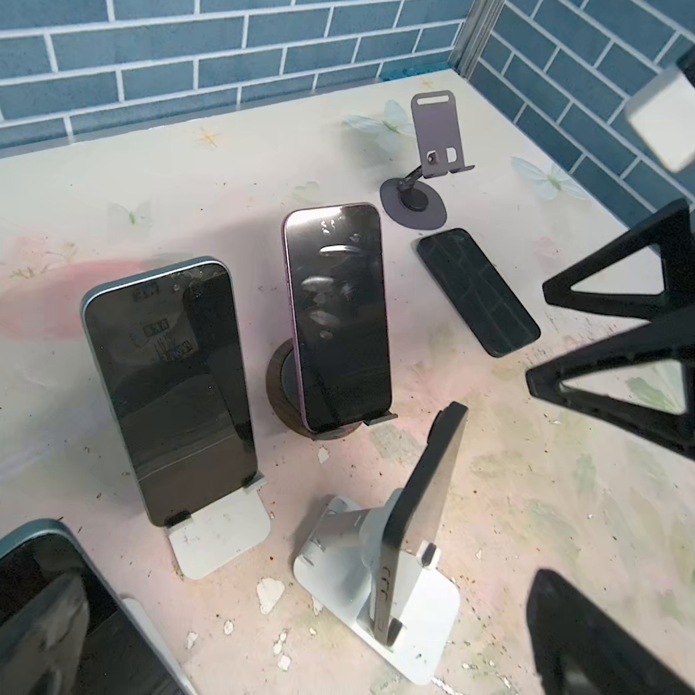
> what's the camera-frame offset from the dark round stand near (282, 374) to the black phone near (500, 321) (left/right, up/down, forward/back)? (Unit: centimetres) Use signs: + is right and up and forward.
[21.9, 4.1, 8.5]
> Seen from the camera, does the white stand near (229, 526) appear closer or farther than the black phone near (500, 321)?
closer
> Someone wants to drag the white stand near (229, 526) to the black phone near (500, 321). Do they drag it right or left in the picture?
right
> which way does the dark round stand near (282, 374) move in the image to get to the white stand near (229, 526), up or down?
down
